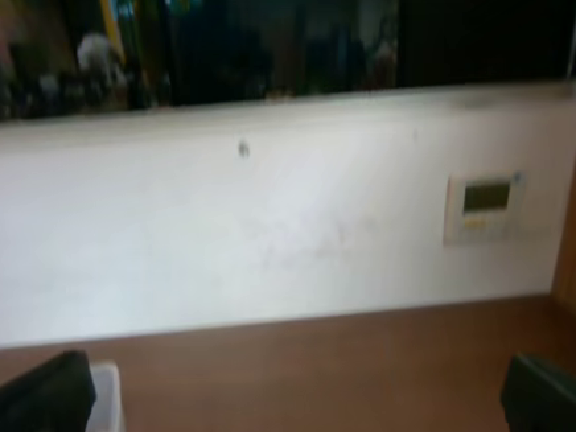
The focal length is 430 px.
Which is further into the scene, the spot at <89, 40> or the spot at <555, 320>? spot at <555, 320>
Find the depth of the spot at <360, 293>. (Unit: inches) Just the number. 31.4
Distance from camera to the spot at <196, 284>: does it exceed 10 inches? Answer yes or no. yes
I need to know which of the spot at <385, 54> and the spot at <172, 330> is farther from the camera. spot at <172, 330>
Say the depth of the spot at <35, 360>. (Unit: inches) Just the number. 29.4
What is the direct line distance between the spot at <555, 320> and the spot at <360, 293>, in inches? Just the number. 13.7
what is distance between the spot at <385, 54> and the spot at <172, 330>
(Unit: inches) Just the number. 24.1
